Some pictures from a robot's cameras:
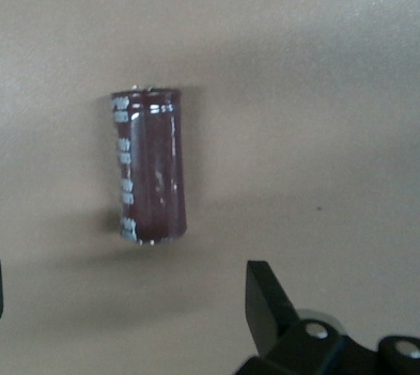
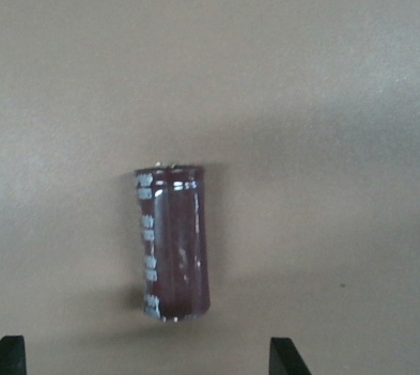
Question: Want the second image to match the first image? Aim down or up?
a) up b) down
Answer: b

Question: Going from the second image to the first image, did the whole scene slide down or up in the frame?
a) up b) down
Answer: a

